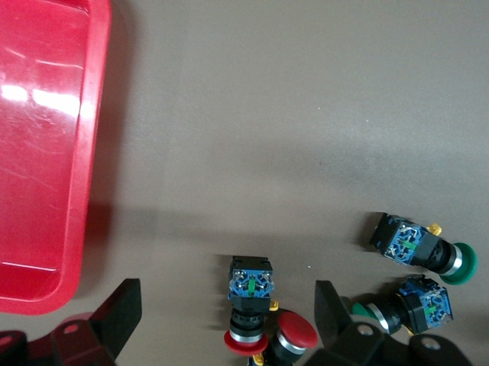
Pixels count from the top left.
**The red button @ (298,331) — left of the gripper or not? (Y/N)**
N

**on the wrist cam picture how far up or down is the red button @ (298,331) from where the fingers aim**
down 2.8 inches

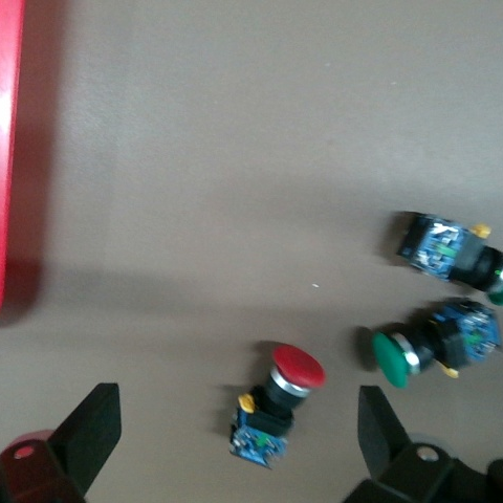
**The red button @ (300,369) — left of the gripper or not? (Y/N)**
N

